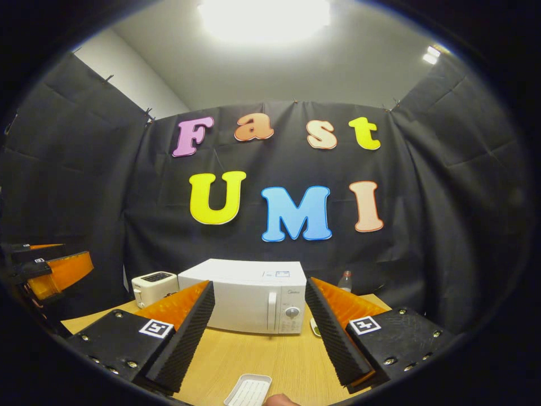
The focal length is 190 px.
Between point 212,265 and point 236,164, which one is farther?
point 236,164

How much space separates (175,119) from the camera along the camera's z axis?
1.098m

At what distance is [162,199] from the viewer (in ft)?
3.076

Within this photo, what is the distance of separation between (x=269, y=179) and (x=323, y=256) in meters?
0.525

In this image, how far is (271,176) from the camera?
92.8 cm

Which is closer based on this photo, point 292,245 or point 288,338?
point 288,338

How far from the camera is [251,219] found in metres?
0.883

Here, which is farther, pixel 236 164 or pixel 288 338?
pixel 236 164

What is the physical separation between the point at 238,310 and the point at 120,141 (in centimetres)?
140.9

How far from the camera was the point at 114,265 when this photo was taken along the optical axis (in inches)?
32.38

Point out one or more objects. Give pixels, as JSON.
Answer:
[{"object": "light wooden table", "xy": [256, 361]}]

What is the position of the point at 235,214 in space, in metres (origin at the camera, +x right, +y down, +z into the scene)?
(-0.174, 0.066, 0.889)

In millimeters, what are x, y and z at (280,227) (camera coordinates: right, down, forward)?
(52, 136, 868)

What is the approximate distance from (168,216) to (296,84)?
236.4cm

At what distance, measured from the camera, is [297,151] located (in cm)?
95.2

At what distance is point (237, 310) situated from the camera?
0.462 metres

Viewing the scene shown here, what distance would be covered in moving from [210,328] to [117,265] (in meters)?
0.930

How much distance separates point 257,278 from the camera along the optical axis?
1.688ft
